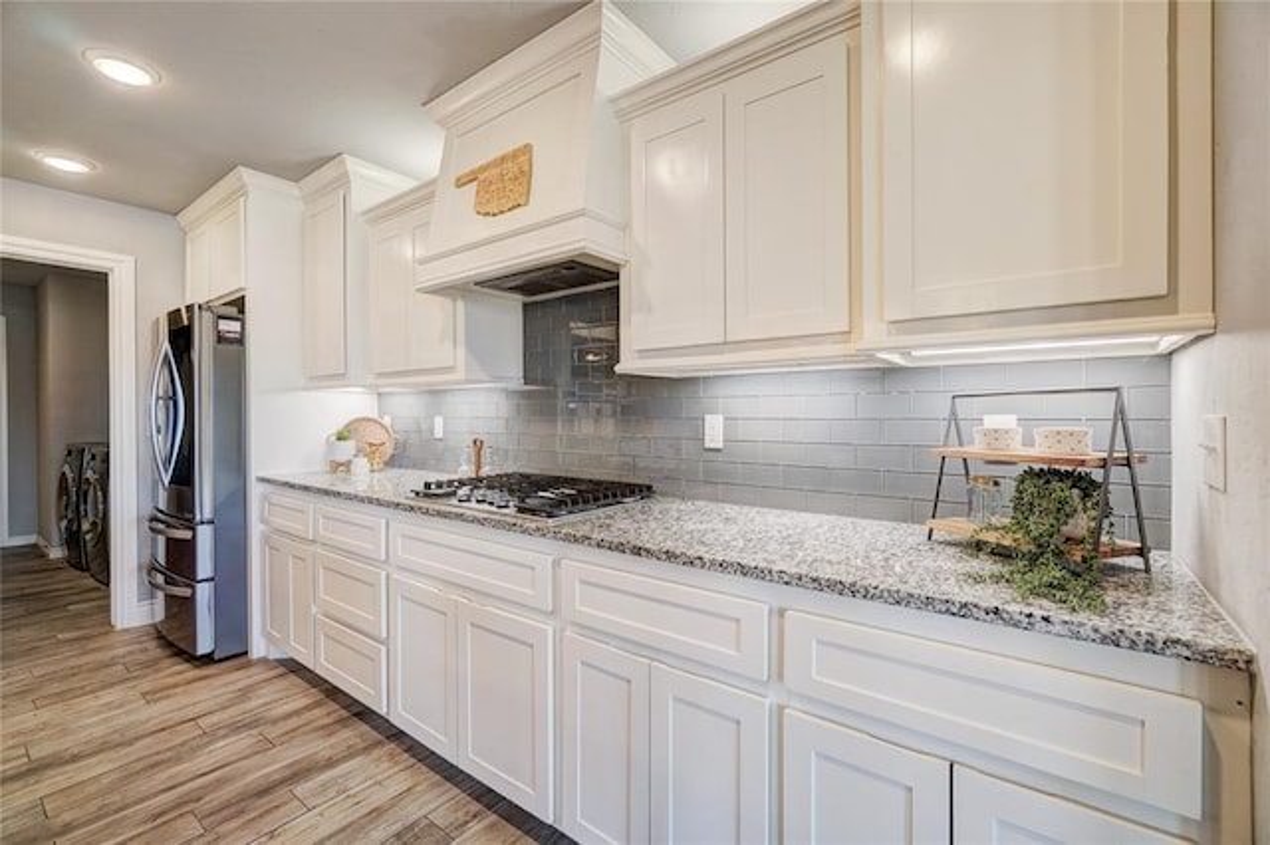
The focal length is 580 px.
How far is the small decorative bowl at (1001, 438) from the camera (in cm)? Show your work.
Edges: (974, 438), (1022, 438)
Real size: about 10.8 cm
Size in the image = 1022 - 974 = 48 px
Depth = focal length * real size / size in the image = 580 * 10.8 / 48 = 130.5 cm
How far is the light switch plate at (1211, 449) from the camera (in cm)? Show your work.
Edges: (1213, 413), (1213, 489)
Real size: about 12.6 cm
Size in the image = 489 - 413 = 76 px
Depth = focal length * real size / size in the image = 580 * 12.6 / 76 = 96.2 cm
